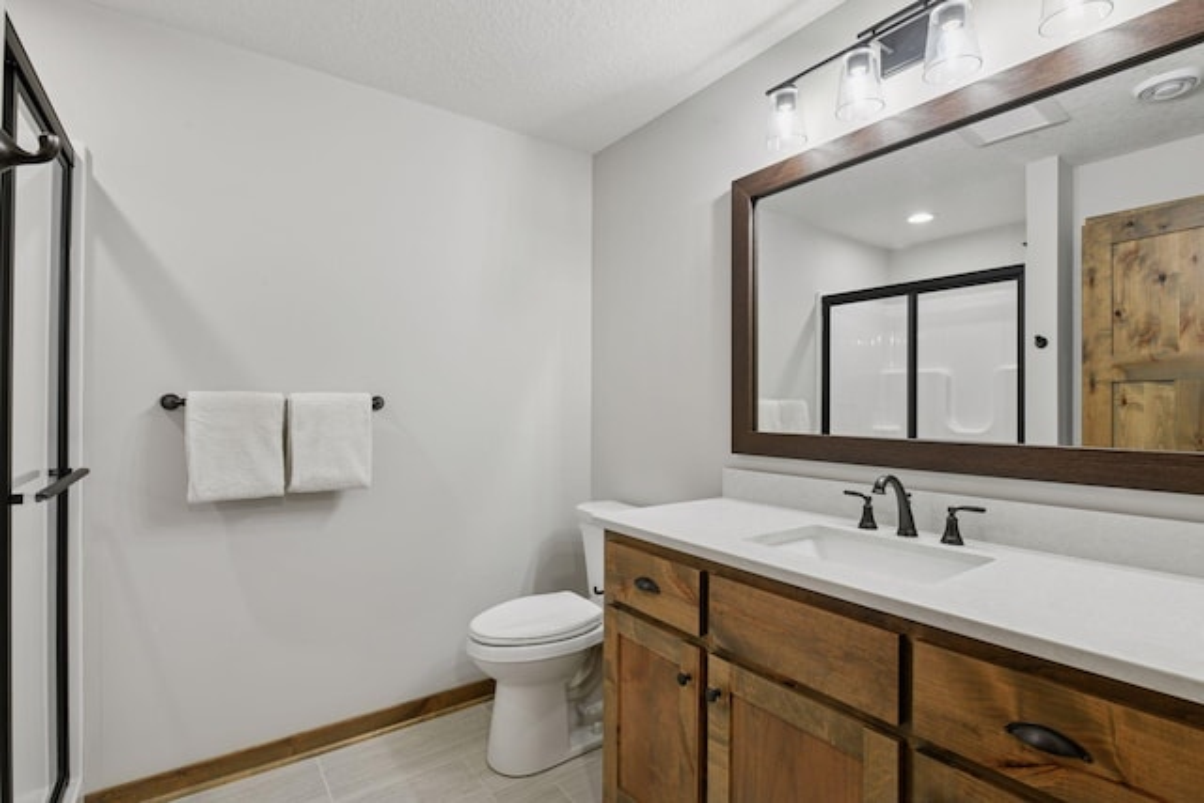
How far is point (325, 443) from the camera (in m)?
2.002
